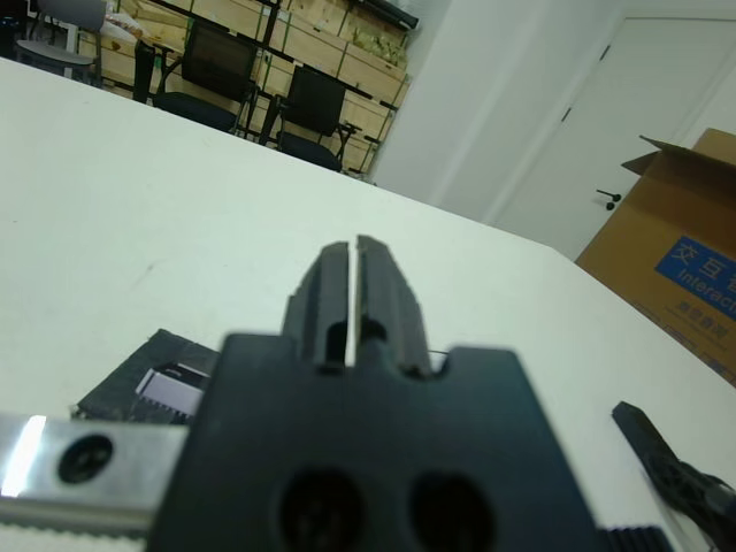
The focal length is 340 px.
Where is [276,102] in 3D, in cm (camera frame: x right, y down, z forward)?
(-51.8, -127.4, 247.0)

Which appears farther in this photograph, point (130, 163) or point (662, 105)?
point (662, 105)

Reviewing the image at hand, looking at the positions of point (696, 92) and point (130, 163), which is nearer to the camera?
point (130, 163)

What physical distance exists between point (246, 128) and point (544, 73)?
8.075ft

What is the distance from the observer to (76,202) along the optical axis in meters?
0.266

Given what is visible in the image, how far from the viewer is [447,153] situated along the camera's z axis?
313.7 centimetres

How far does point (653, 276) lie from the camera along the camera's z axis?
1.540 metres

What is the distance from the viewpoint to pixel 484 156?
10.220 ft

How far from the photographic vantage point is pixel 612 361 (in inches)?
16.96

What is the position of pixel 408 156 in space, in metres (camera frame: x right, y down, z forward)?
(0.575, -1.138, 3.193)

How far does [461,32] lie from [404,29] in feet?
2.126

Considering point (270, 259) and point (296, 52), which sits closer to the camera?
point (270, 259)

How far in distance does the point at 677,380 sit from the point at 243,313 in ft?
1.980

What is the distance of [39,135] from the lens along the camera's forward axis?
33.4 cm

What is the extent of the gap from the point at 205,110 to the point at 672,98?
9.595ft

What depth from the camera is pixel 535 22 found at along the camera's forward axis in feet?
8.616

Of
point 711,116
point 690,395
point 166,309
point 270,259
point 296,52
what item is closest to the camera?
point 166,309

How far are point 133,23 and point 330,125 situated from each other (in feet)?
4.893

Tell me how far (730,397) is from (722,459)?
0.921ft

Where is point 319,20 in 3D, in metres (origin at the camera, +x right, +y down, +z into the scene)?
(-0.260, -2.339, 3.066)

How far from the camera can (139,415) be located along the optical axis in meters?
0.124

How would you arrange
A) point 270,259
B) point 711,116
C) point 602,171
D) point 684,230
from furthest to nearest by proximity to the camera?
point 602,171, point 711,116, point 684,230, point 270,259

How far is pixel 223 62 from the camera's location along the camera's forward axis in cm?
242.2
